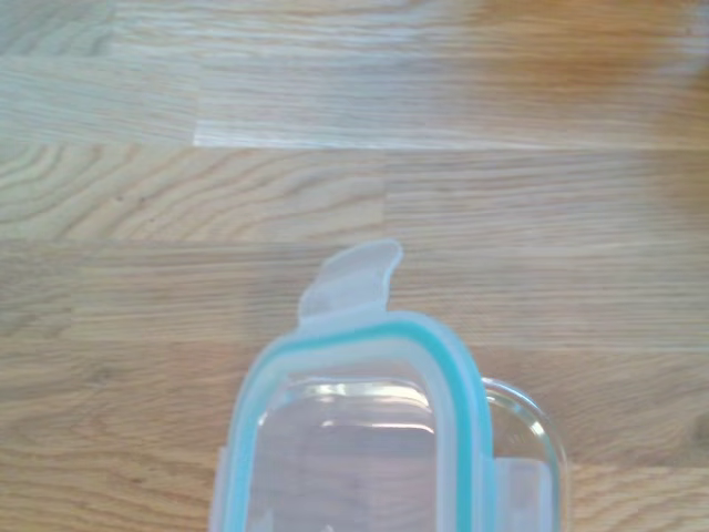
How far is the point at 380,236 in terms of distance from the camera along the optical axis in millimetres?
329

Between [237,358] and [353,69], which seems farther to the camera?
[353,69]

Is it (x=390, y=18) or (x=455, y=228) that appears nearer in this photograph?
(x=455, y=228)

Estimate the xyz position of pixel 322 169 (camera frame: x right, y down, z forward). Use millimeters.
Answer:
(-21, -51, 338)

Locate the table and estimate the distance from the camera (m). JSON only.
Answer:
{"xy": [166, 201], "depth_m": 0.338}

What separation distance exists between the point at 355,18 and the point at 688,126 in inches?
7.08

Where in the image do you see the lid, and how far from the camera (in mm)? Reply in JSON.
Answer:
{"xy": [355, 432], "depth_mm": 307}

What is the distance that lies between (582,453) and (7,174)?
0.314 meters

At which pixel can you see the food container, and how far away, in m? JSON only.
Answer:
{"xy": [526, 426], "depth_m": 0.305}

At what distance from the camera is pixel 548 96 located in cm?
34.3

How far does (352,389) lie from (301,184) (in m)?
0.106

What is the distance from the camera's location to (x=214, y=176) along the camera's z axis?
340 mm

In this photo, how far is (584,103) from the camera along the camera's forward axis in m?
0.341

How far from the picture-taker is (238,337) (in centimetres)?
32.0

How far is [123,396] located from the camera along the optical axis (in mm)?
316

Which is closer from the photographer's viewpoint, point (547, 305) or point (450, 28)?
point (547, 305)

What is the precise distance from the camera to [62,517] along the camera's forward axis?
30.5cm

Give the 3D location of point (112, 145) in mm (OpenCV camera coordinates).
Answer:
(-130, -64, 345)

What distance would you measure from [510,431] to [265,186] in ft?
0.551

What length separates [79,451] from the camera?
31.2 cm
